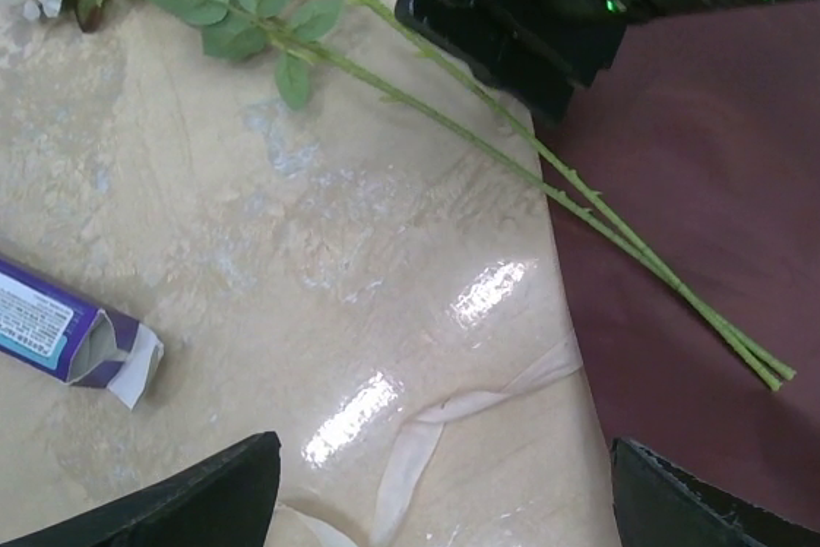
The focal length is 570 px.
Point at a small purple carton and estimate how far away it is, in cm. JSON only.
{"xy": [66, 335], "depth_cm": 31.5}
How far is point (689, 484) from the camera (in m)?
0.107
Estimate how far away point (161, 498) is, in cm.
9.8
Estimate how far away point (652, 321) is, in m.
0.353
